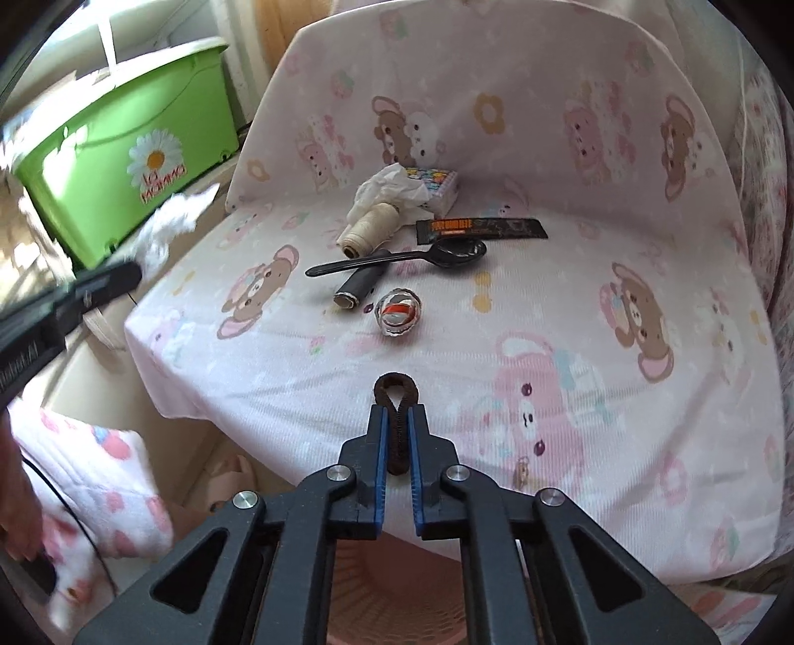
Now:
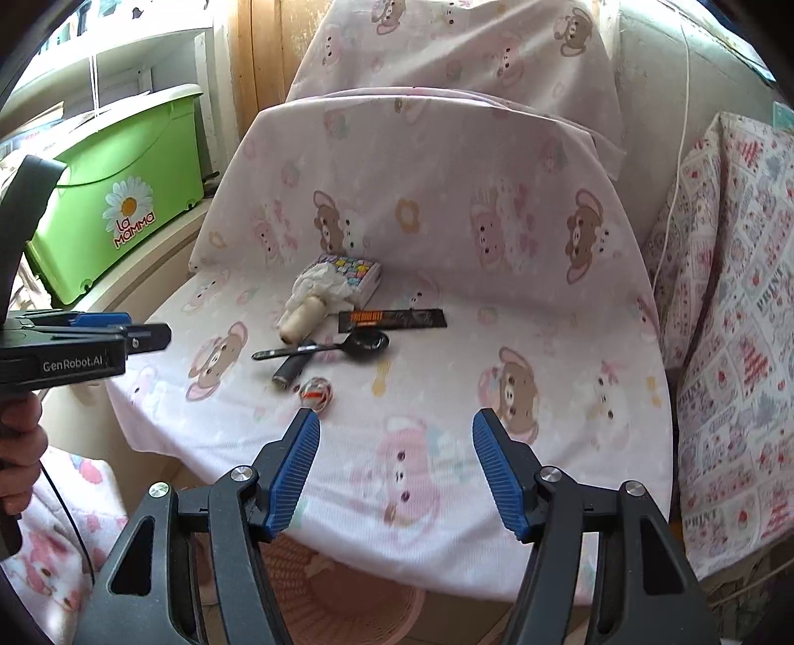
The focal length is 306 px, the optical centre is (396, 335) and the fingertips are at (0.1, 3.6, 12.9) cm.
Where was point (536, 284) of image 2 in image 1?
[635, 198]
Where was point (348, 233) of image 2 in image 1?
[417, 140]
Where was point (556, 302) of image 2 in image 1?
[655, 221]
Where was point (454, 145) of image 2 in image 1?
[536, 37]
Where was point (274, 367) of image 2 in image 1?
[337, 285]
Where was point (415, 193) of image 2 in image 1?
[497, 88]
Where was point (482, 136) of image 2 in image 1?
[565, 29]
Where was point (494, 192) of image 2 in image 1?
[586, 87]
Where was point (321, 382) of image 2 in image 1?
[406, 293]
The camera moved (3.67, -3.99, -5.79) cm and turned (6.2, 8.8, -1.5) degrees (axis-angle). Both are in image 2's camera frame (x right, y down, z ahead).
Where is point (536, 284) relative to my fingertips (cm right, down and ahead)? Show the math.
In image 1: (635, 198)
Lens distortion: too large to triangulate
Depth by eye ≈ 27.4 cm
Right of the camera ≈ 13.6 cm
Down from the camera ≈ -4.9 cm
From the fingertips = (right, down, depth) − fingertips = (13.6, -4.9, 27.4) − (0.1, 3.6, 12.9) = (13.5, -8.5, 14.5) cm
Would the fingertips close on that exact spot? no
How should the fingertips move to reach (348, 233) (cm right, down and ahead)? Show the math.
In image 1: (417, 140)
Lens distortion: too large to triangulate
Depth by eye ≈ 30.7 cm
Right of the camera ≈ -5.1 cm
Down from the camera ≈ -10.7 cm
From the fingertips = (right, down, depth) − fingertips = (-5.1, -10.7, 30.7) − (0.1, 3.6, 12.9) = (-5.2, -14.3, 17.8) cm
Would the fingertips close on that exact spot? no
